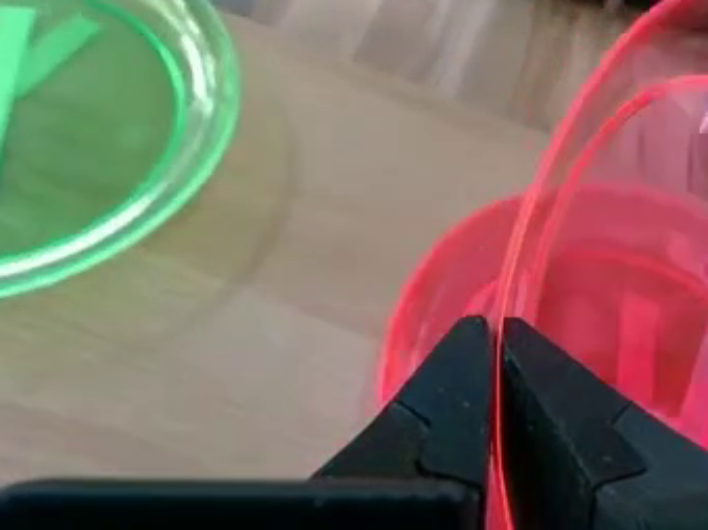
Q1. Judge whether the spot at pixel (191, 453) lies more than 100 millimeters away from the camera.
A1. yes

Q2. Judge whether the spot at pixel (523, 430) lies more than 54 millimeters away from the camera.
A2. yes

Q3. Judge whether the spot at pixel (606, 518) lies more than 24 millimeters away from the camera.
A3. yes

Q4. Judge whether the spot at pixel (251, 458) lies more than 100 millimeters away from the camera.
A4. yes

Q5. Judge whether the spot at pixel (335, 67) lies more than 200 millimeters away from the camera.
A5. yes

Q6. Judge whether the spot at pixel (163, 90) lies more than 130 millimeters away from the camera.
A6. yes

